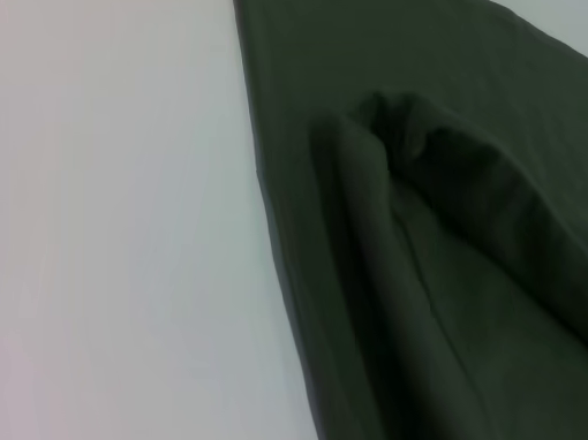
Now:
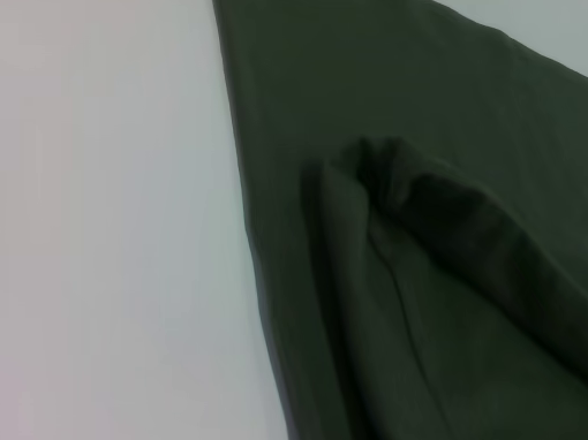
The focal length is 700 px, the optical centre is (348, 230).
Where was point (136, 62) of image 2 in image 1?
[156, 7]
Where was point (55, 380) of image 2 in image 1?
[78, 300]
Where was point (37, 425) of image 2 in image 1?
[61, 340]
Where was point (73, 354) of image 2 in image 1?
[95, 276]
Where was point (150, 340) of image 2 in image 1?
[169, 270]
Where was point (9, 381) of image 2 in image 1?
[34, 297]
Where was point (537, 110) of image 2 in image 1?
[544, 87]
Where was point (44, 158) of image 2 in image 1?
[66, 90]
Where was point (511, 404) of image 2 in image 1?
[515, 360]
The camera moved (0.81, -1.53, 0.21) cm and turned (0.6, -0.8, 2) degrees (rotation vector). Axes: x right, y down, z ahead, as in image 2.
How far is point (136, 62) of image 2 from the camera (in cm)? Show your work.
Match in image 1: (156, 7)
Lens distortion: small
Without the rotation = (156, 7) rotated by (-0.6, 0.8, -2) degrees = (160, 22)
Parallax in y = 22 - 62 = -40 px
Pixels from centre = 22 - 230 = -208 px
Depth = (focal length · move down - pixels from centre · move ahead) / parallax = (700 · (-1.53) - (-208) · 0.21) / (-40) = (-1071 - (-43.68)) / (-40) = -1027.32 / (-40) = 25.7 cm
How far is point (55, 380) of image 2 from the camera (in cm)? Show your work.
Match in image 1: (78, 300)
Lens distortion: small
Without the rotation = (78, 300) rotated by (-0.6, 0.8, -2) degrees = (92, 316)
Parallax in y = 316 - 380 = -64 px
Pixels from centre = 316 - 230 = 86 px
Depth = (focal length · move down - pixels from centre · move ahead) / parallax = (700 · (-1.53) - 86 · 0.21) / (-64) = (-1071 - 18.06) / (-64) = -1089.06 / (-64) = 17.0 cm
